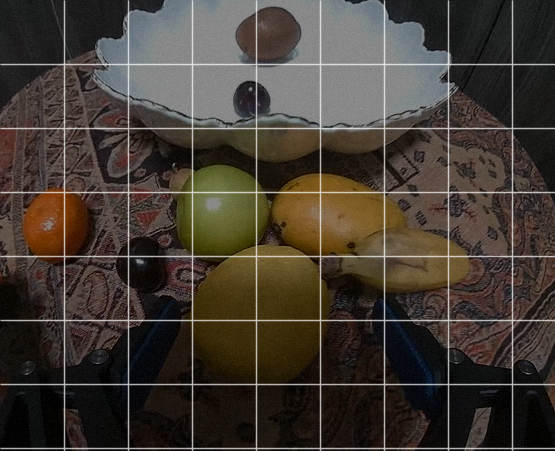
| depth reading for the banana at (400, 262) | 4.3 inches |
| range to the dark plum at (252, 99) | 7.3 inches |
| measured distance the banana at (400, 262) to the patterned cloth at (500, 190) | 6.6 inches |
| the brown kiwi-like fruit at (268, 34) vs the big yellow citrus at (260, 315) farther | the brown kiwi-like fruit |
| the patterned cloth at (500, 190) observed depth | 7.3 inches |
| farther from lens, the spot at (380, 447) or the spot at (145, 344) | the spot at (380, 447) |
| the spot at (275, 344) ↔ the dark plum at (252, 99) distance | 6.4 inches |
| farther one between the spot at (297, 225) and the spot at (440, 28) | the spot at (440, 28) |
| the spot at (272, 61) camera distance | 9.5 inches |
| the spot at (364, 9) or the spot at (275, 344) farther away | the spot at (364, 9) |
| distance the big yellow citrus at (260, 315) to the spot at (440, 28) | 15.5 inches |
